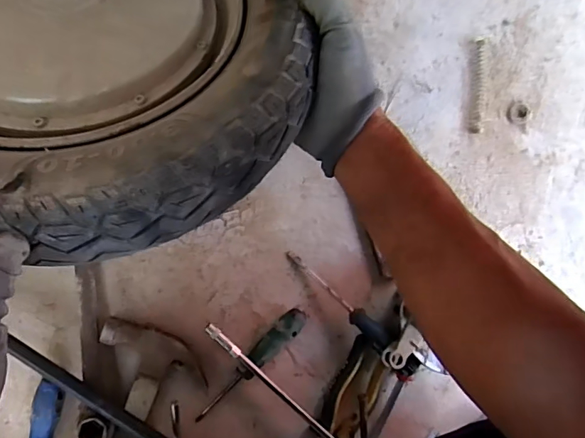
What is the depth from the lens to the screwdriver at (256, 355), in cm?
51.5
